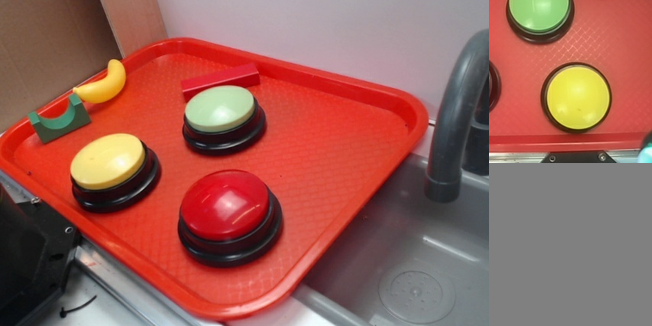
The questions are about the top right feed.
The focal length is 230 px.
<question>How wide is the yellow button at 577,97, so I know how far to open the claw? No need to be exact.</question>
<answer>8 cm</answer>
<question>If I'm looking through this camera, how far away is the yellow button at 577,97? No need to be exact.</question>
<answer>25 cm</answer>
